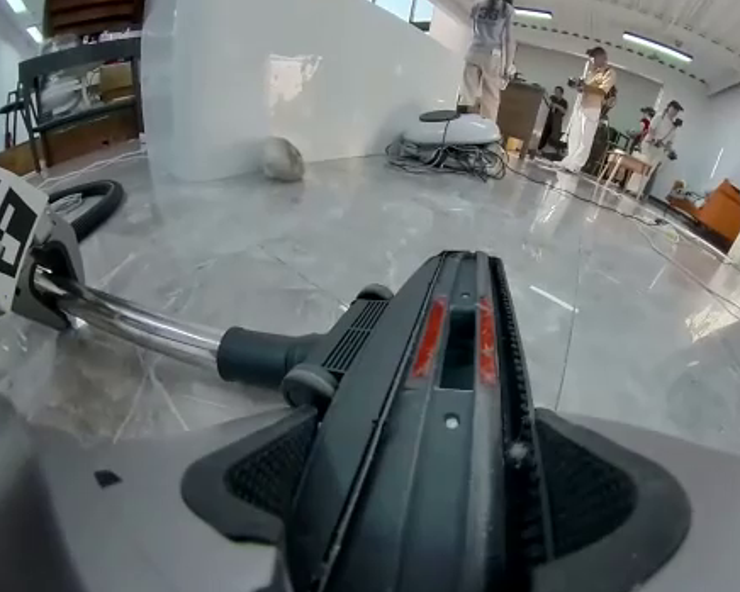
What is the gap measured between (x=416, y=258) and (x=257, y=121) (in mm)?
605

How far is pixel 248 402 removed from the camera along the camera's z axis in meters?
0.180

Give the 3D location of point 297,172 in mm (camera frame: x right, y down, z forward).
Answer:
(-183, -296, 591)

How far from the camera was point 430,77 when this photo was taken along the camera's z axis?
0.953 metres

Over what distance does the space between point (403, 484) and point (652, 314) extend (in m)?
0.503

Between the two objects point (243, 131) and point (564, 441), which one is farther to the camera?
point (243, 131)

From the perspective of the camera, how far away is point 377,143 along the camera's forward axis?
3.166 ft

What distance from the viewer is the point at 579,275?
13.79 inches

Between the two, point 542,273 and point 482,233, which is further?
point 482,233

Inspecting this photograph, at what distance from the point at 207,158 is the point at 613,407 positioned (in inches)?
34.50

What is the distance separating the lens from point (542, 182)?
43.05 inches

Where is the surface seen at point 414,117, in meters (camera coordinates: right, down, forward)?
(0.181, -0.833, 1.035)

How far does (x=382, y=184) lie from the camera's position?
2.124ft

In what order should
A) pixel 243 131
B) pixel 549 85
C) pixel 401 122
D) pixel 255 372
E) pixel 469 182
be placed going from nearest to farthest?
pixel 255 372 < pixel 243 131 < pixel 469 182 < pixel 401 122 < pixel 549 85

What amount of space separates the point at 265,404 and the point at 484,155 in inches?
44.91

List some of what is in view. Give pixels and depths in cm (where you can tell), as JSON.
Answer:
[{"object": "wand", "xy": [150, 328]}, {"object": "nozzle", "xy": [437, 426], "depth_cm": 7.3}]

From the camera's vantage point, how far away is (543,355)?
0.219 metres

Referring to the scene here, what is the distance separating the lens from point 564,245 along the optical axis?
447 millimetres
